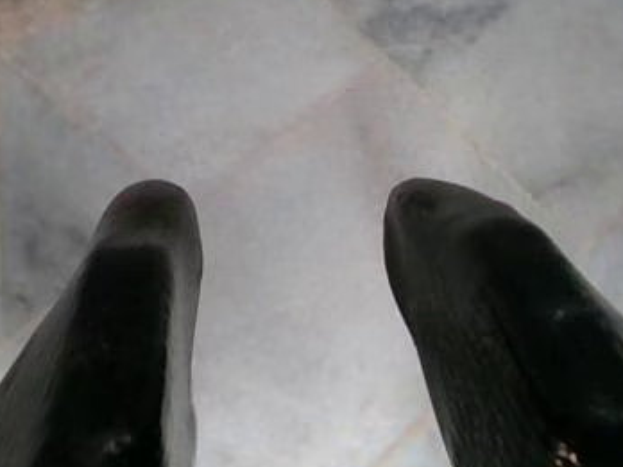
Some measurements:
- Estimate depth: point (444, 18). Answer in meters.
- approximately 0.671 meters
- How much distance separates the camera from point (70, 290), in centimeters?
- approximately 7.2 centimeters
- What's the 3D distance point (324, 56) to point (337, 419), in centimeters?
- approximately 32.4 centimeters
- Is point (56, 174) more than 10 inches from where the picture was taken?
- yes
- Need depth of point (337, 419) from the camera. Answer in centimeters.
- approximately 66.5 centimeters
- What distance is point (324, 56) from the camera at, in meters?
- approximately 0.657 meters
